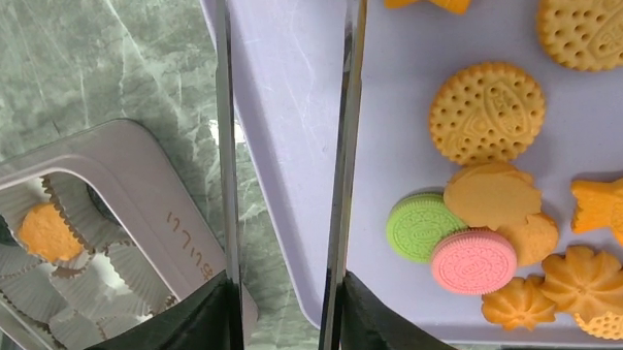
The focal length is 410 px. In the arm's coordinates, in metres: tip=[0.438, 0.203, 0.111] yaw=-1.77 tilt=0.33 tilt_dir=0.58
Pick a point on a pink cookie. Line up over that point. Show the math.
Pink cookie: pixel (474, 261)
Where the gripper would land: (331, 166)
Error right in the picture ≈ 0.083 m
Error up in the picture ≈ -0.040 m
Picture right, in the arm's axes = (cos(yaw), sin(yaw)) = (cos(-1.77), sin(-1.77)) = (-0.198, -0.980)
Picture up, in the arm's axes = (-sin(yaw), cos(yaw)) = (0.980, -0.198)
Move = error right × picture right + error up × picture up = 0.083 × (-0.198, -0.980) + (-0.040) × (0.980, -0.198) = (-0.056, -0.073) m
New position = tip + move = (0.438, 0.203) + (-0.056, -0.073) = (0.382, 0.130) m
Distance to move = √((-0.056)² + (-0.073)²) = 0.092 m
Lined up already (within 0.02 m)? 0.092 ≥ 0.02, so no
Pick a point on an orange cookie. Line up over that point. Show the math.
Orange cookie: pixel (486, 118)
Where the gripper would land: (331, 166)
Error right in the picture ≈ 0.069 m
Error up in the picture ≈ 0.037 m
Picture right, in the arm's axes = (cos(yaw), sin(yaw)) = (cos(-1.77), sin(-1.77)) = (-0.198, -0.980)
Picture up, in the arm's axes = (-sin(yaw), cos(yaw)) = (0.980, -0.198)
Move = error right × picture right + error up × picture up = 0.069 × (-0.198, -0.980) + 0.037 × (0.980, -0.198) = (0.023, -0.075) m
New position = tip + move = (0.438, 0.203) + (0.023, -0.075) = (0.461, 0.128) m
Distance to move = √(0.023² + (-0.075)²) = 0.078 m
Lined up already (within 0.02 m)? 0.078 ≥ 0.02, so no
